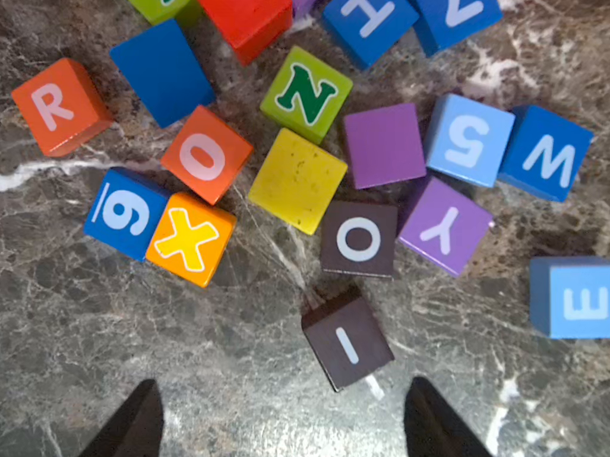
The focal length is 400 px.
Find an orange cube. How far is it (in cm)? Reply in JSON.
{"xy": [205, 158], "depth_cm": 17.0}
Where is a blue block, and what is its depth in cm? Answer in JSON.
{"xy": [360, 2], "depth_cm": 16.7}
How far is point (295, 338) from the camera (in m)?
0.185
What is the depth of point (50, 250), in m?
0.189
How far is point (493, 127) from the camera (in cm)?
16.6
